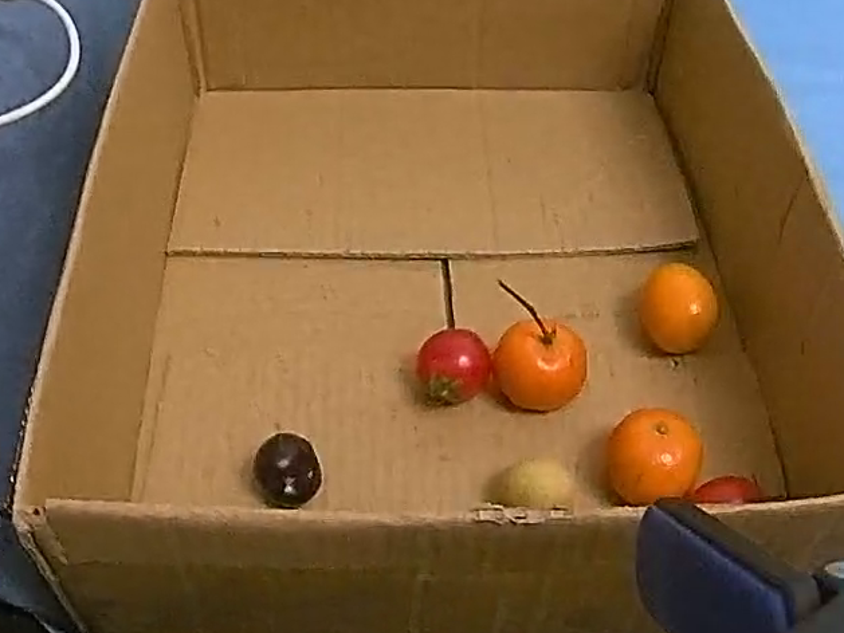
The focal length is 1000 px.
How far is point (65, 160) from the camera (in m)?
0.44
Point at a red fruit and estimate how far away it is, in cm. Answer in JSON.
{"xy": [454, 366], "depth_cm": 40.6}
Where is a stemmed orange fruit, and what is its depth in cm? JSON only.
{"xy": [538, 366], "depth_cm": 39.9}
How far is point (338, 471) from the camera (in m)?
0.40
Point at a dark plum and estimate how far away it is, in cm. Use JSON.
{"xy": [289, 470], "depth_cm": 37.6}
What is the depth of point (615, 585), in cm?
29.0
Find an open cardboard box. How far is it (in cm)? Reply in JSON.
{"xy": [464, 577], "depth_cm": 28.5}
